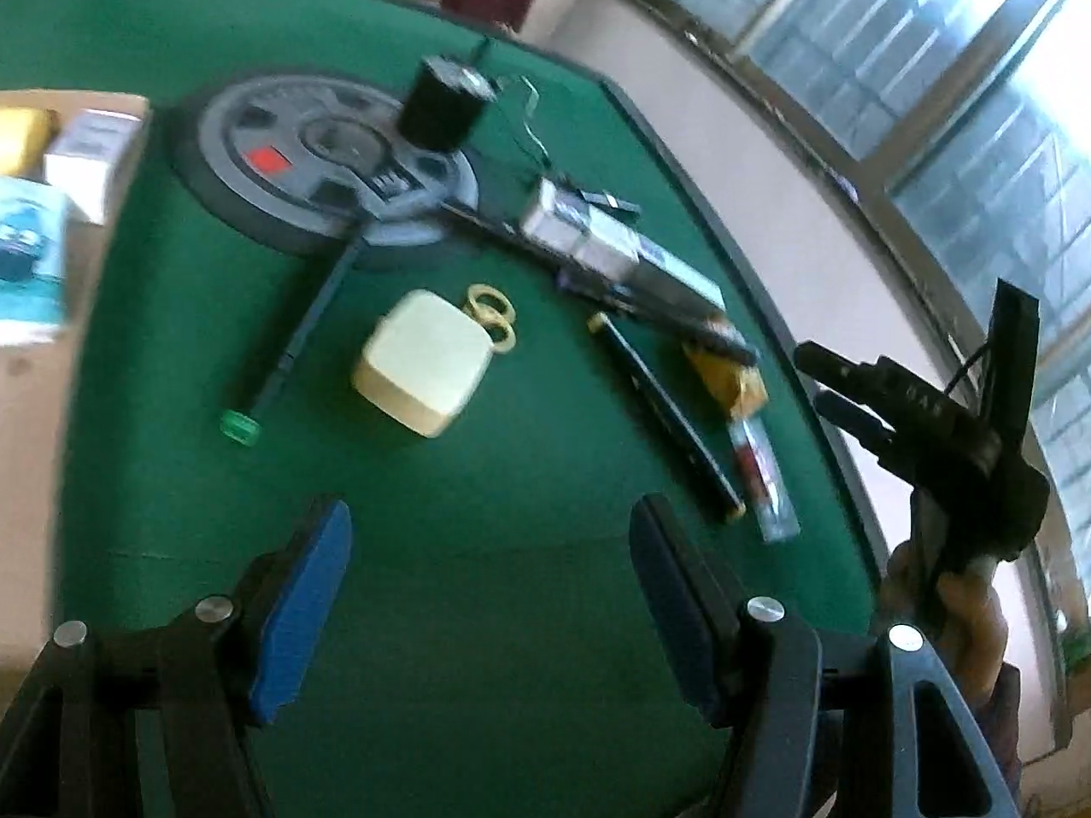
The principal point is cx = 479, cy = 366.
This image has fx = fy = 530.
Q1. Tell me the x, y and z of the round disc as seen from the camera, in inches, with x forward, y right, z up.
A1. (11.4, -3.7, 5.3)

Q2. Compute the position of the cylinder relative to the camera in inches. Axis convention: x forward, y right, z up.
A2. (12.5, -1.1, 7.0)

